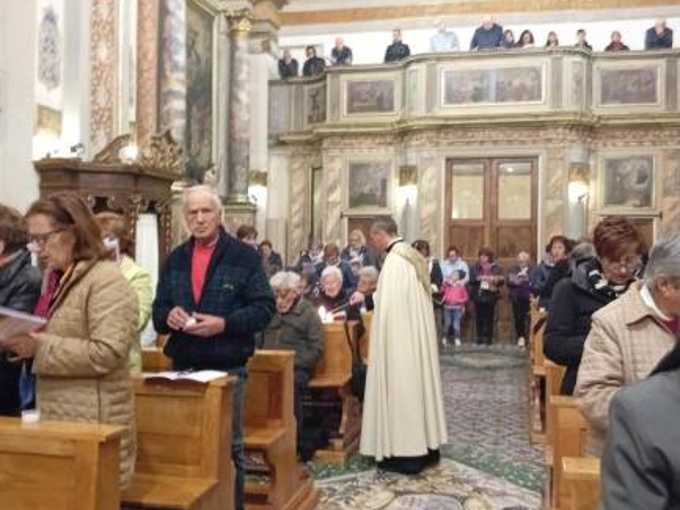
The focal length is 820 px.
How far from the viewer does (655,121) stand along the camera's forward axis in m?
16.3

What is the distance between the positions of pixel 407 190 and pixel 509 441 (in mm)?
10487

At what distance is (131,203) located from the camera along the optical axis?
33.0 feet

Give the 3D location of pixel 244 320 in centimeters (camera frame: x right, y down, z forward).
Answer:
(-49, 34, 422)

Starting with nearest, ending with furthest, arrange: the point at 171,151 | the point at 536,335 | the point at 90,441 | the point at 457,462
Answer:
the point at 90,441
the point at 457,462
the point at 536,335
the point at 171,151

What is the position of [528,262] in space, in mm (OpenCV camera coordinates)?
(3455, 142, 15059)

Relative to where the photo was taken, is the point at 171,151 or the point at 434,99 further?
the point at 434,99

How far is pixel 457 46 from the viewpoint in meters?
18.7

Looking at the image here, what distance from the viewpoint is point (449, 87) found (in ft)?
55.2

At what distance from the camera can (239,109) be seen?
16.6 meters

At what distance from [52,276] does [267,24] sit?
15.7m

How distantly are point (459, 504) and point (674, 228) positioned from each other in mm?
12905

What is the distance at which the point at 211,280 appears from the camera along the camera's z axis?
14.0 feet

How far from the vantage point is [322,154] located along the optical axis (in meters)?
18.2

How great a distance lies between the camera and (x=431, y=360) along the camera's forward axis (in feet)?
20.3

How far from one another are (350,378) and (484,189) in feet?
35.8

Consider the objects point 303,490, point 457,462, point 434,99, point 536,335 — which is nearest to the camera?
point 303,490

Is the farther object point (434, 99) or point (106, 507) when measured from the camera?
point (434, 99)

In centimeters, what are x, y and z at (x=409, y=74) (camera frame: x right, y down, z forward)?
(145, -379, 1715)

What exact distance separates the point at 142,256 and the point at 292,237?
7975 millimetres

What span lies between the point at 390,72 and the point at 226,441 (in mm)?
14377

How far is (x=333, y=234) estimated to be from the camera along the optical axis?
18.0 meters

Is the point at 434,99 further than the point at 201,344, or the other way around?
the point at 434,99
